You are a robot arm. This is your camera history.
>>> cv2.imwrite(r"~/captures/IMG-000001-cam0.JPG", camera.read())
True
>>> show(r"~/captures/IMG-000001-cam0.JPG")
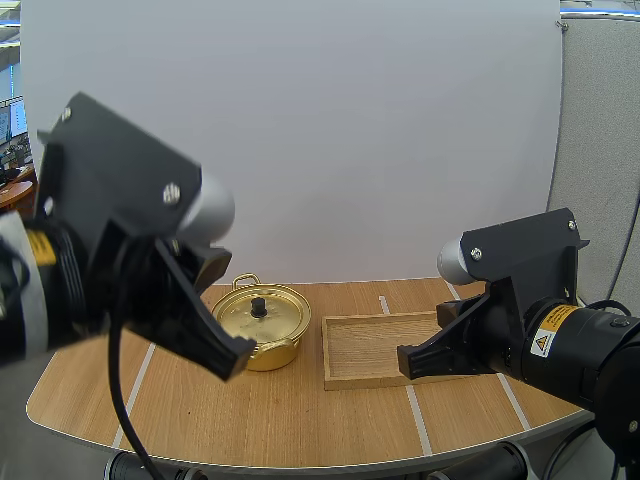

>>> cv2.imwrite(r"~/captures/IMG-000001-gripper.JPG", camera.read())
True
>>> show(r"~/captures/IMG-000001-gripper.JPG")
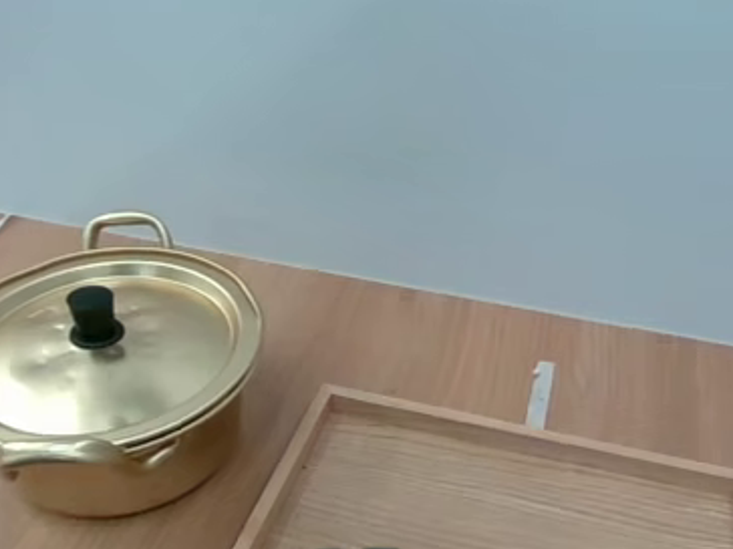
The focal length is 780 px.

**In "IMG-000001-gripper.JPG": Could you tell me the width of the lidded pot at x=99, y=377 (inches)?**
Something like 6.6 in.

